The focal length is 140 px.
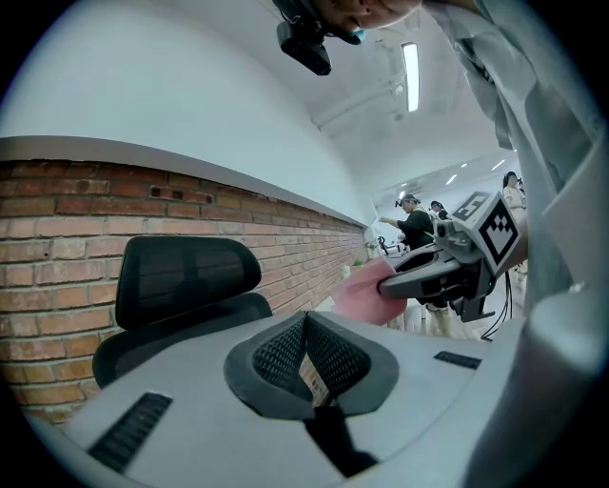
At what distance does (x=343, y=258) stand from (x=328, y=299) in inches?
30.13

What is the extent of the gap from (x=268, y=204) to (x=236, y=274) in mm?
663

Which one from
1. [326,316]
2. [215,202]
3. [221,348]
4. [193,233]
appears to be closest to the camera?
[221,348]

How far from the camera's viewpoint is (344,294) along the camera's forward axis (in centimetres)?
19.3

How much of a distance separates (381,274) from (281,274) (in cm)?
70.5

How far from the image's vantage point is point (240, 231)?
2.274ft

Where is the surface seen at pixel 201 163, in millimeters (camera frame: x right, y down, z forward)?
(-423, -307, 457)

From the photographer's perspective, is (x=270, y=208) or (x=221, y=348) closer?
(x=221, y=348)

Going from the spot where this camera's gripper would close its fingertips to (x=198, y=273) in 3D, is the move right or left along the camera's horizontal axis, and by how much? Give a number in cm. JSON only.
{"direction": "left", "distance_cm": 28.6}

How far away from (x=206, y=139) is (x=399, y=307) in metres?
0.827

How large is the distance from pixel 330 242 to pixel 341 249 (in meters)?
0.301

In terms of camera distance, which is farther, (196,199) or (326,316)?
(196,199)

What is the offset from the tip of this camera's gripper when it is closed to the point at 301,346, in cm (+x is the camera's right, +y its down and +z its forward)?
(-1.2, 2.6, -1.9)

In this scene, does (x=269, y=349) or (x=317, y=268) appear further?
(x=317, y=268)

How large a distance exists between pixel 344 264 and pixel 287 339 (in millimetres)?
1825

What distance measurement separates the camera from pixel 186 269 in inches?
11.30

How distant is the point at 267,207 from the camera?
95.0cm

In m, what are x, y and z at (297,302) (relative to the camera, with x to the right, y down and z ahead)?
(-0.056, 0.390, 0.838)

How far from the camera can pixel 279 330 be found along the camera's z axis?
0.077 meters

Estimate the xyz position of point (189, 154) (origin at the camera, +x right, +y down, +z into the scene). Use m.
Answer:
(-0.439, -0.319, 0.400)

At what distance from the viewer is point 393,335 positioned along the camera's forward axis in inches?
2.49

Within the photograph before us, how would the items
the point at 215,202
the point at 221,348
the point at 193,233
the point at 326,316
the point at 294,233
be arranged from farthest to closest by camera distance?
the point at 294,233, the point at 215,202, the point at 193,233, the point at 326,316, the point at 221,348

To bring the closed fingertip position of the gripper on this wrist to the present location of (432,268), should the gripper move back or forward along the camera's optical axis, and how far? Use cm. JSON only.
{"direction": "forward", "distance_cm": 3.3}

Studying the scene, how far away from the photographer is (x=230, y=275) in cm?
39.3

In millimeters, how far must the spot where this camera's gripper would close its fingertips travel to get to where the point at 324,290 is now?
1123

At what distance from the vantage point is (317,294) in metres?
1.052

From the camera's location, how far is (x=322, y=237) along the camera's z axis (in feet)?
4.975
